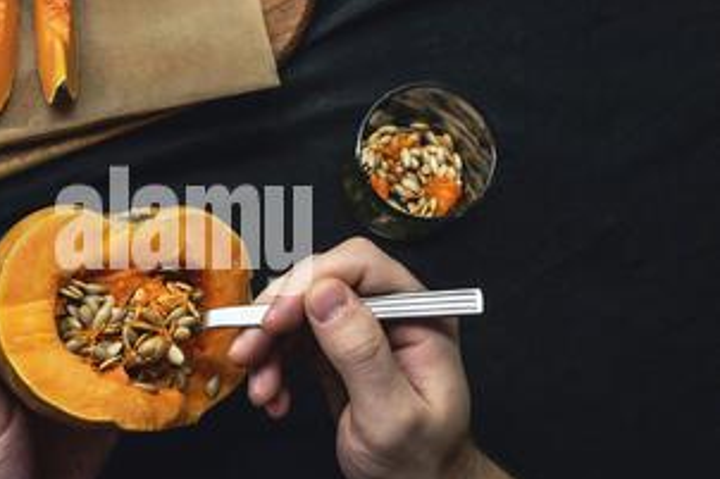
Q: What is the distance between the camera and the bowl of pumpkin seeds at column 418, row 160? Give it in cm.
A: around 98.6 centimeters
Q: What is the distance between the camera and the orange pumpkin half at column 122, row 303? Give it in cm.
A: around 87.5 centimeters
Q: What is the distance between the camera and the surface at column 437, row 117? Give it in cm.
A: around 99.1 centimeters
